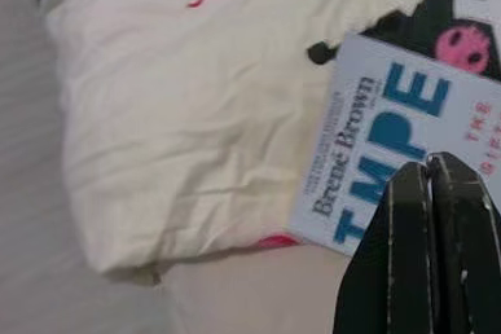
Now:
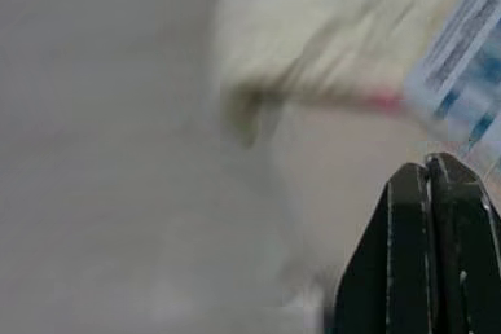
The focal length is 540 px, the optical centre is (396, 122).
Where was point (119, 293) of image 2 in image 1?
out of view
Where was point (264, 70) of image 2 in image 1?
[134, 244]
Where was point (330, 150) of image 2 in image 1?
[236, 305]
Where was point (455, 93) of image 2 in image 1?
[349, 211]
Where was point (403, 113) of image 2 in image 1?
[302, 239]
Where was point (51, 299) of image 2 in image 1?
out of view
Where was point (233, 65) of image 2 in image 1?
[97, 247]
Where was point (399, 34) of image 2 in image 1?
[272, 159]
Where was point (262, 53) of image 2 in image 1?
[125, 225]
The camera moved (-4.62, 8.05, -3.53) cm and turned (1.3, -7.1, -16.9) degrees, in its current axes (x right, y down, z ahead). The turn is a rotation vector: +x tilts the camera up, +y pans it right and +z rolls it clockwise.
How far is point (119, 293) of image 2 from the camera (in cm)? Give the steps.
Match in image 1: out of view, so can't triangulate
Estimated depth ≈ 81.6 cm
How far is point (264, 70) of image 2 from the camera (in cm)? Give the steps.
Match in image 1: (134, 244)
Lens distortion: small
With the camera's turn undone = (134, 244) rotated by (-1.3, 7.1, 16.9) degrees = (187, 182)
Shift in y = 182 - 70 = 112 px
Pixels from centre = 182 - 122 = 60 px
Depth = (focal length × move down - pixels from centre × move ahead) / shift = (540 × 8.05 - 60 × (-3.53)) / 112 = (4347 - (-211.8)) / 112 = 4558.8 / 112 = 40.7 cm
